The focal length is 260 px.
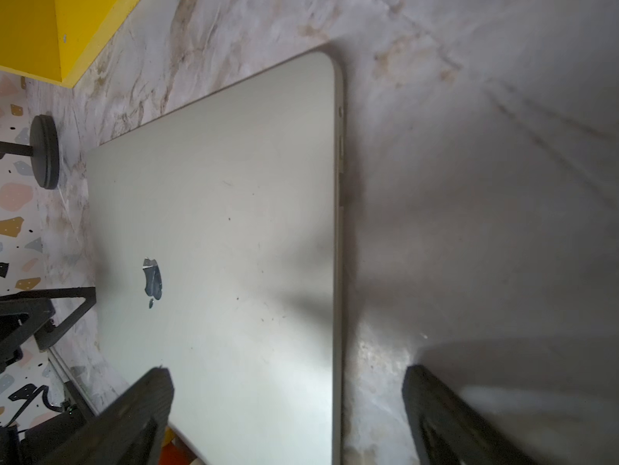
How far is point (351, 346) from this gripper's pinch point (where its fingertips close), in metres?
0.029

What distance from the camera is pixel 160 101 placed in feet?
0.619

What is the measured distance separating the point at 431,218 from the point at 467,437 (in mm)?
57

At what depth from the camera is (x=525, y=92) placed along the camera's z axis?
76 millimetres

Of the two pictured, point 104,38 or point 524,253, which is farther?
point 104,38

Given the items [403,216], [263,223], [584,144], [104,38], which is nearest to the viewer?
[584,144]

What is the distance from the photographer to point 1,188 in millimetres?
501

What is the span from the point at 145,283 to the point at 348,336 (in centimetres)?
17.5

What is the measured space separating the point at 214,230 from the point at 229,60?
3.49 inches

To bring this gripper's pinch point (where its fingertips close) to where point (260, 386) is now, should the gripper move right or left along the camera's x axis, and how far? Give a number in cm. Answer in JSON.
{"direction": "left", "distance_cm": 1.8}

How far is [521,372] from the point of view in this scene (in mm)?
81

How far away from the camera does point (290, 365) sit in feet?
0.390

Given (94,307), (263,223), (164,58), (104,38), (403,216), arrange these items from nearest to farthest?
(403,216) < (263,223) < (164,58) < (104,38) < (94,307)

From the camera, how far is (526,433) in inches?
3.20

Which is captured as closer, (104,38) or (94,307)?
(104,38)

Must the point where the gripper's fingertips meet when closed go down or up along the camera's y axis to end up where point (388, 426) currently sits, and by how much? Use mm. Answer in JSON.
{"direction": "down", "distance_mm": 20}

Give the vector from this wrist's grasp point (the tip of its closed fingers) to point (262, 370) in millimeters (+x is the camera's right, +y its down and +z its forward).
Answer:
(-17, 14, 34)

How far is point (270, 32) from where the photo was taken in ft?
0.406

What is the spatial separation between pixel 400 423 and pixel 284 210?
0.294ft

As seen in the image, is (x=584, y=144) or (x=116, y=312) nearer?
(x=584, y=144)

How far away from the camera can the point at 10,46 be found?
10.18 inches

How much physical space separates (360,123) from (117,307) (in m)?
0.281

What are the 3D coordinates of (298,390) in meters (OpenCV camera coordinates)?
(-0.005, 0.066, 0.118)

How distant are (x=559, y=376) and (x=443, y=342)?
27 mm

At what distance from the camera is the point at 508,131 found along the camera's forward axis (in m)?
0.078

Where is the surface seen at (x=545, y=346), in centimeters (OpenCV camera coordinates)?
(6.5, 2.9, 7.7)

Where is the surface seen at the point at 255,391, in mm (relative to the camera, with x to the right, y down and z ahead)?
(-29, 77, 134)
